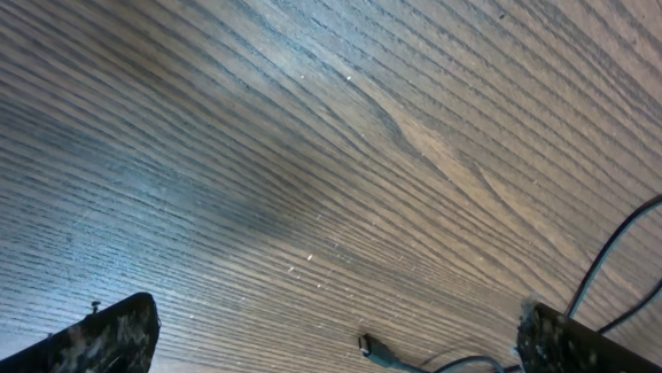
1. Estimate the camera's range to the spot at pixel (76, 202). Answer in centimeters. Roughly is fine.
14 centimeters
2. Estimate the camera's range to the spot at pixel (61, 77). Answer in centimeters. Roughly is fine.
12 centimeters
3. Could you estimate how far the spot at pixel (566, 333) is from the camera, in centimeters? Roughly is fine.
8 centimeters
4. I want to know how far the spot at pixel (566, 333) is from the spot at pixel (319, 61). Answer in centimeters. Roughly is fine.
12 centimeters
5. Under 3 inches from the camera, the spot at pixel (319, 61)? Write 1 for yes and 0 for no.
0
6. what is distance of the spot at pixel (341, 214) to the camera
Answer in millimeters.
181 millimeters
